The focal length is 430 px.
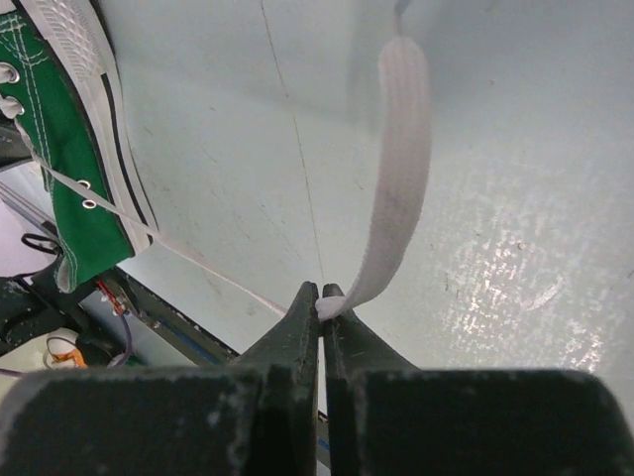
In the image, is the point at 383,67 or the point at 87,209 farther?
the point at 87,209

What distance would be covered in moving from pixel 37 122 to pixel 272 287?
6.33 inches

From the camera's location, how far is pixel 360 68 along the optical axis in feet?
0.44

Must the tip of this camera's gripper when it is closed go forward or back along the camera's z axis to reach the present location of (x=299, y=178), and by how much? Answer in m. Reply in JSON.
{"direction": "forward", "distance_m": 0.039}

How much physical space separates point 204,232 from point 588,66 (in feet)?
0.79

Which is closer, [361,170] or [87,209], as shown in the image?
[361,170]

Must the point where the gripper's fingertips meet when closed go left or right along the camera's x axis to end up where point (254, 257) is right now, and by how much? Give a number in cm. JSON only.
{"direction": "left", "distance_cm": 4.1}

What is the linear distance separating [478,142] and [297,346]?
80mm

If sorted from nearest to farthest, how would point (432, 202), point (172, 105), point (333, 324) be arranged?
1. point (333, 324)
2. point (432, 202)
3. point (172, 105)

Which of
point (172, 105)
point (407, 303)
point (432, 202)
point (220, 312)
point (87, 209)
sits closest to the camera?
point (432, 202)

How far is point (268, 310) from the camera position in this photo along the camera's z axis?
30.4cm

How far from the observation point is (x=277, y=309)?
286 millimetres

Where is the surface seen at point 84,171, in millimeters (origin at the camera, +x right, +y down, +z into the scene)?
(-141, -41, 261)

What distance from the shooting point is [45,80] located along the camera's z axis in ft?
0.73

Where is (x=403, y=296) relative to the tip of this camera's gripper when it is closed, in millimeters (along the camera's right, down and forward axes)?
(37, 8, 44)

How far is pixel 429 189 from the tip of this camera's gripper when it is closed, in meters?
0.05

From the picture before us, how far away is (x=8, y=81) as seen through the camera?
0.710 feet

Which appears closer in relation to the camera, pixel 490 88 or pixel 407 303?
pixel 490 88

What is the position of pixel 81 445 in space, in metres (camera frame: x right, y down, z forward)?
(-0.017, 0.015, 0.031)

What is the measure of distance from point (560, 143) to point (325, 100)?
0.253ft

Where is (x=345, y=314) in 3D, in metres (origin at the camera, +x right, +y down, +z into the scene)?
(0.007, 0.020, 0.110)

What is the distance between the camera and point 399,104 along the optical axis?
12.8cm

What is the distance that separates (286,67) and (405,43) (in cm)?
5.2

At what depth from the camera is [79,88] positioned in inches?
8.92

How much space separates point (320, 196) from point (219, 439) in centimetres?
15.9

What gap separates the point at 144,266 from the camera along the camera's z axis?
43.9 cm

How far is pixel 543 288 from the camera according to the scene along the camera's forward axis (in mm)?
141
